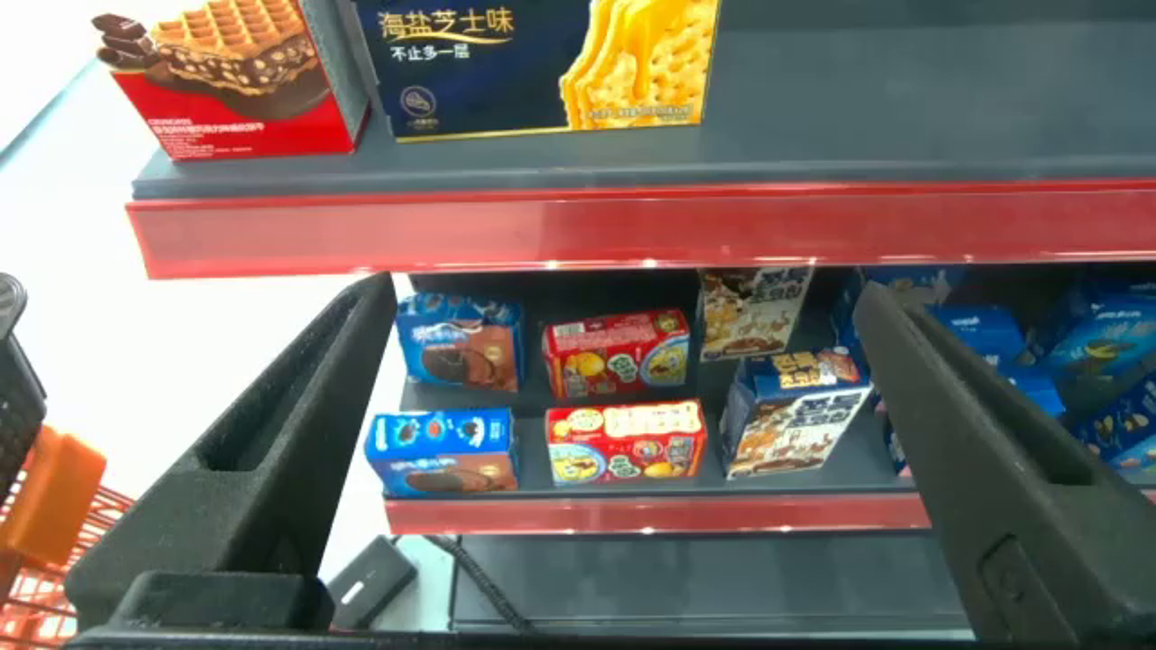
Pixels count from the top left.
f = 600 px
What is the real-world size of the red wafer box at pixel (633, 441) at its longest? In inches, please. Return JSON.
Answer: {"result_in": 6.0}
If you measured straight from the barcode at pixel (564, 331) to the red wafer box at pixel (633, 441) with a ruler, what would you get? In inches, please. Return JSON.
Answer: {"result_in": 5.1}
What's the z-distance of the barcode at pixel (564, 331) from the camera? In inches, please. Return JSON.
Answer: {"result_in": 24.0}
What's the distance to the red wafer box at pixel (633, 441) from the camera position? In inches, please. Return JSON.
Answer: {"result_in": 23.0}
